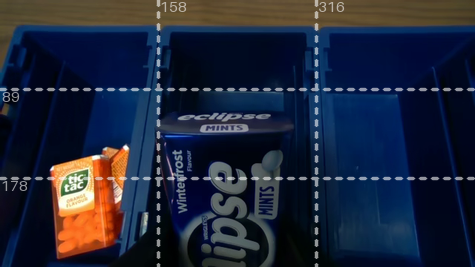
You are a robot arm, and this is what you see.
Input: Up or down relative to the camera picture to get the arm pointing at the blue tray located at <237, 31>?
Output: up
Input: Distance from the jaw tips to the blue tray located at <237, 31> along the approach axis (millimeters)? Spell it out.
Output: ninety-three millimetres
